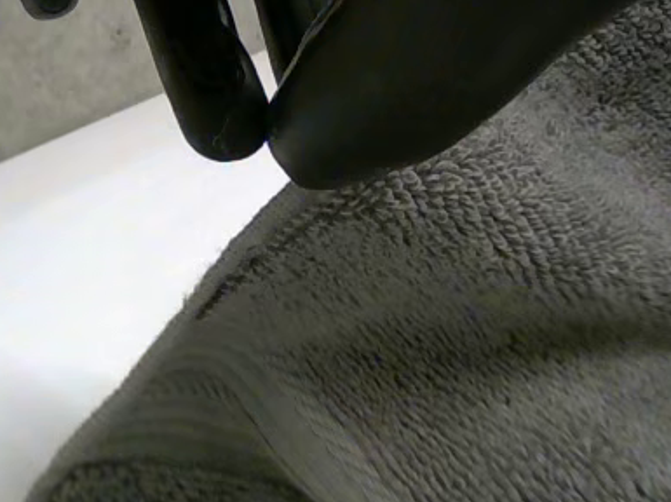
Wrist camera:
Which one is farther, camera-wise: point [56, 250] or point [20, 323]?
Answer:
Point [56, 250].
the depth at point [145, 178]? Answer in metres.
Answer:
0.532 meters.
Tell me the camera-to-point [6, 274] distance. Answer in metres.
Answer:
0.419 meters.
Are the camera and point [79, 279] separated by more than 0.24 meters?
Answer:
Yes.
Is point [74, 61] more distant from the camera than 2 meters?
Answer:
No.
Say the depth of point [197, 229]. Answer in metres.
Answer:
0.449 meters.
